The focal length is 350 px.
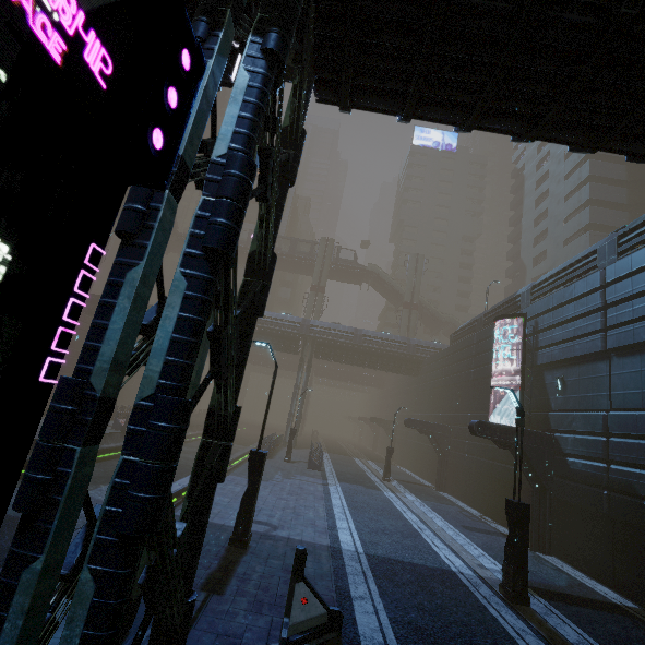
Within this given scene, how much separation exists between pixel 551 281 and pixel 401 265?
51.8 meters

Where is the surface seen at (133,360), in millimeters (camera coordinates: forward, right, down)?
(4511, -2451, 496)

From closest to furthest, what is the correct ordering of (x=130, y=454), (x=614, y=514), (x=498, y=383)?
1. (x=130, y=454)
2. (x=614, y=514)
3. (x=498, y=383)

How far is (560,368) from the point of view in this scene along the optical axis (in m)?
16.5

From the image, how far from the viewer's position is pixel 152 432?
3.47 m

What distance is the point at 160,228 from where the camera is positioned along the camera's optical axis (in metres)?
4.18

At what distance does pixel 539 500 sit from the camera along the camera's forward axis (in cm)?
1518

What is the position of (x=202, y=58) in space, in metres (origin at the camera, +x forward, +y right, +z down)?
(2.49, -0.85, -1.86)

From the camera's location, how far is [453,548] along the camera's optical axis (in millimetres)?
12890

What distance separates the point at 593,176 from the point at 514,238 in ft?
49.7

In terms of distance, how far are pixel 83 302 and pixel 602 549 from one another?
17.5 metres

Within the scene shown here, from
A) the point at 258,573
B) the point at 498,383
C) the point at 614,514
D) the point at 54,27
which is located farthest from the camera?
the point at 498,383

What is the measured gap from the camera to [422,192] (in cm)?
7368

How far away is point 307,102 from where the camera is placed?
25.9ft

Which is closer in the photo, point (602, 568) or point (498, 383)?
point (602, 568)

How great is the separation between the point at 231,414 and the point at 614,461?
552 inches

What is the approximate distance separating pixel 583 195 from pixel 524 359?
31.9 metres

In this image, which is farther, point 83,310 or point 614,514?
point 83,310

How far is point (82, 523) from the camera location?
11613 millimetres

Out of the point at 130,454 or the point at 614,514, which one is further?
the point at 614,514

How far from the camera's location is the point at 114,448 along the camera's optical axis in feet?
70.6

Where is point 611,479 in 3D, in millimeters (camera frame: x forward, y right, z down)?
(12375, 10257, 5585)

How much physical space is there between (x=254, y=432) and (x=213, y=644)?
58.3 m
